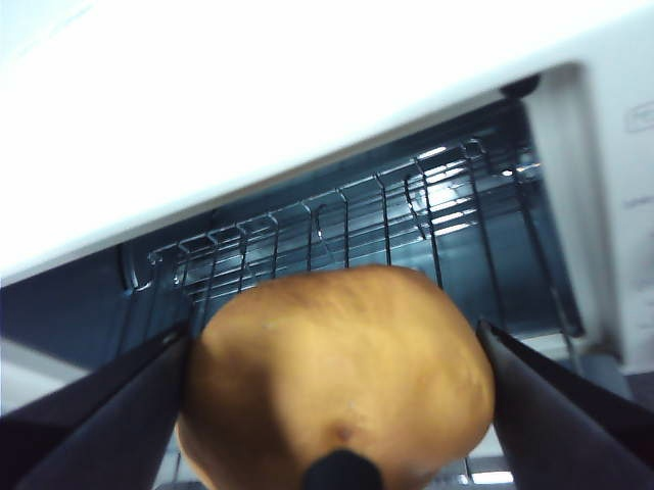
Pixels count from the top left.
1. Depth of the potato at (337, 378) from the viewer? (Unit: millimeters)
Its depth is about 97 mm.
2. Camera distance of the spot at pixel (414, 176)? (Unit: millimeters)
It's 294 mm away.
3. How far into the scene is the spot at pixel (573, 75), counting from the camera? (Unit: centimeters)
8.8 cm or so.
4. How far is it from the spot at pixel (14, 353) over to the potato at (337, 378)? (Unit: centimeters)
About 20.7 cm, straight-line.
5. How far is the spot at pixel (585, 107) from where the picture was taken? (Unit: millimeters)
It's 93 mm away.
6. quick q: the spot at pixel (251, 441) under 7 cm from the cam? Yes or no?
No.
